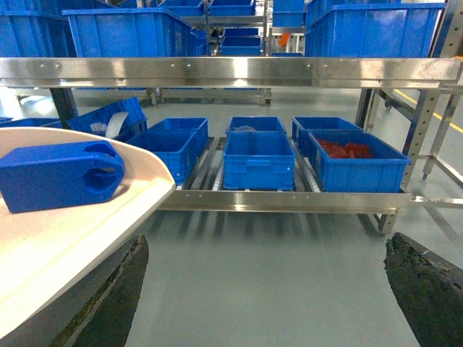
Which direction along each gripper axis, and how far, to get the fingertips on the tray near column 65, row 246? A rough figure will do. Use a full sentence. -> Relative to the gripper's fingertips, the tray near column 65, row 246 is positioned 6 inches to the left, 3 inches down and 3 inches forward.
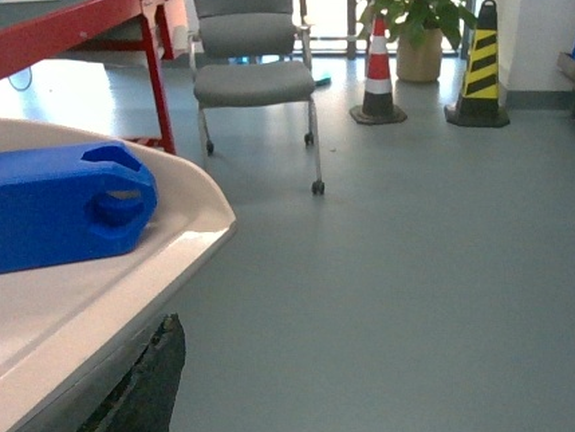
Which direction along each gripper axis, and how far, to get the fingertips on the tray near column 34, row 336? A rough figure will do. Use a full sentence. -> Relative to the gripper's fingertips, the tray near column 34, row 336 is positioned 6 inches to the left, 3 inches down and 3 inches forward.
